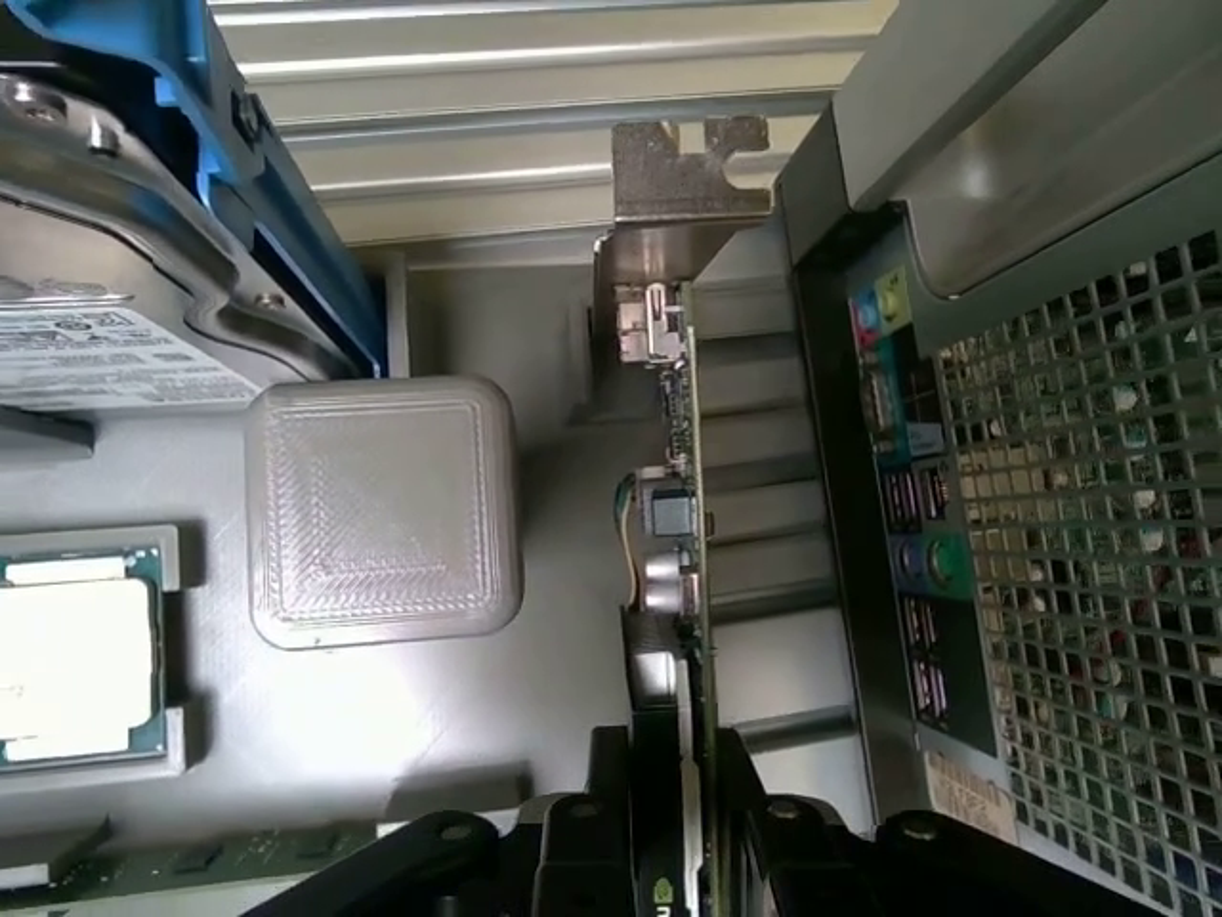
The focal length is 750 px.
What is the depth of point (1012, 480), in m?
0.163
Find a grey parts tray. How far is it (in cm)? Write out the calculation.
Location: (379, 482)
Opposite edges: (248, 520), (513, 503)
Size in the image = √((513 - 248)² + (520 - 503)²) = 266 px
Physical size ≈ 2.9 cm
Distance from the camera = focal length · physical size / size in the image = 750 · 2.9 / 266 = 8.2 cm
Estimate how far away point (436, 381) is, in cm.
8.5
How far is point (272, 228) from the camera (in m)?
0.112
